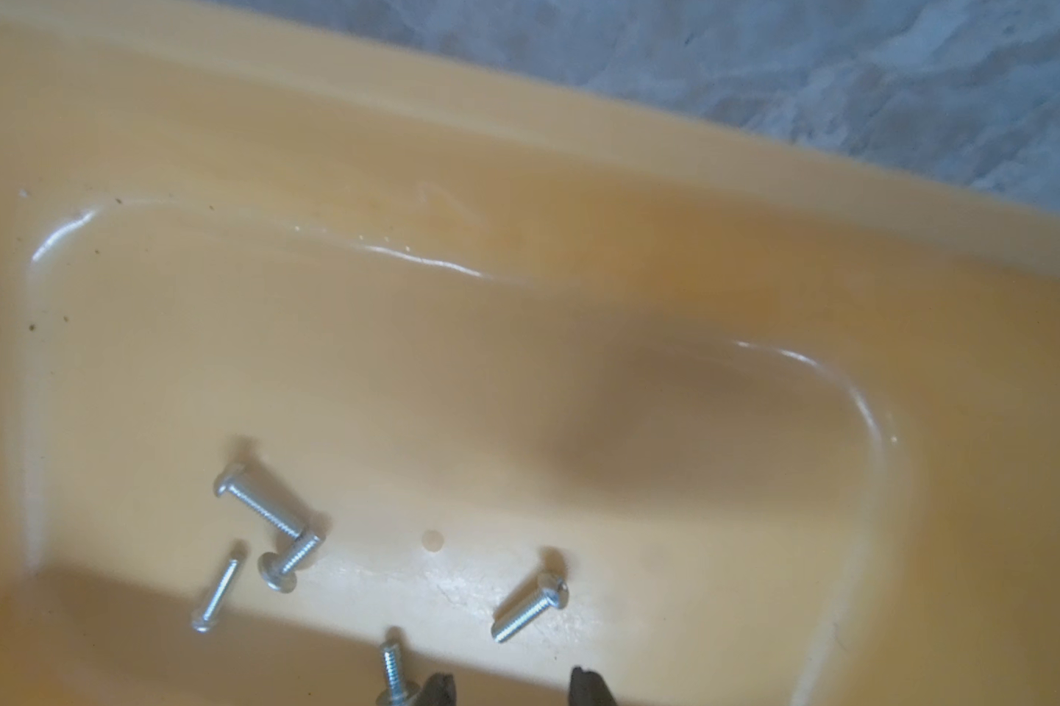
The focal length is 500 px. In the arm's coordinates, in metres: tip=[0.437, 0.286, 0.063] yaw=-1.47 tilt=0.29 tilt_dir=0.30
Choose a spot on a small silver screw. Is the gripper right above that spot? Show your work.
Small silver screw: at (550, 596)
Spot straight below the gripper: (523, 584)
Gap right in the picture ~ 0.007 m
Gap up in the picture ~ -0.002 m
Picture right, in the arm's axes = (cos(yaw), sin(yaw)) = (cos(-1.47), sin(-1.47)) = (0.101, -0.995)
Picture up, in the arm's axes = (-sin(yaw), cos(yaw)) = (0.995, 0.101)
Move = gap right * picture right + gap up * picture up = 0.007 * (0.101, -0.995) + (-0.002) * (0.995, 0.101) = (-0.001, -0.007) m
Goal = tip + move = (0.437, 0.286) + (-0.001, -0.007) = (0.436, 0.279) m
Length of the move = sqrt((-0.001)**2 + (-0.007)**2) = 0.007 m
Lined up (within 0.02 m)? 0.007 < 0.02, so yes
